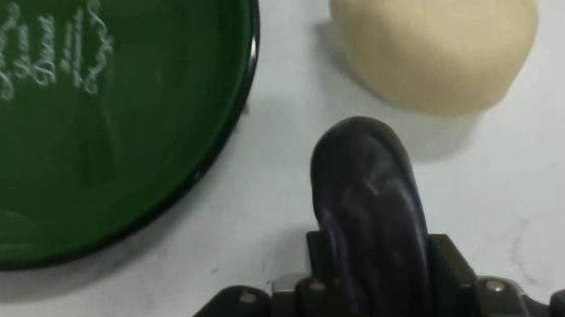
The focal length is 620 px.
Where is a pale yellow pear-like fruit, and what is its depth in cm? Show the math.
Position in the image: (435, 25)
Edges: (330, 5), (532, 43)
Size in pixels = √((532 − 330)² + (43 − 5)²) = 206 px
True size ≈ 8.7 cm
Distance = focal length × true size / size in pixels = 620 × 8.7 / 206 = 26.2 cm
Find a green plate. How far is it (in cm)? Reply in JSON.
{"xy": [92, 85], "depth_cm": 30.6}
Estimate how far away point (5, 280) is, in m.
0.287
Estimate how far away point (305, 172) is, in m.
0.292
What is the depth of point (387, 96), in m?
0.283
